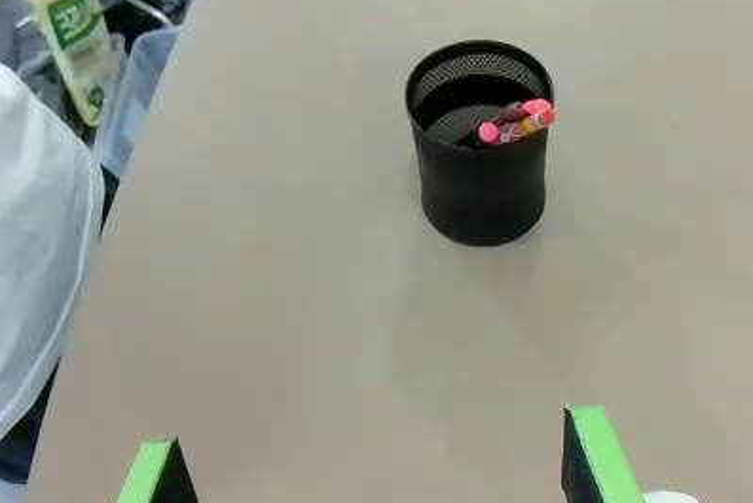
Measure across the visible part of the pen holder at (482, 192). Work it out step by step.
Actual size ~ 12.6 cm
Edges: (479, 40), (479, 245)
Size in the image = 245 - 40 = 205 px
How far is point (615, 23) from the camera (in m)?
0.51
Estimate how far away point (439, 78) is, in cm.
39.7
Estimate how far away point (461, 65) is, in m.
0.40
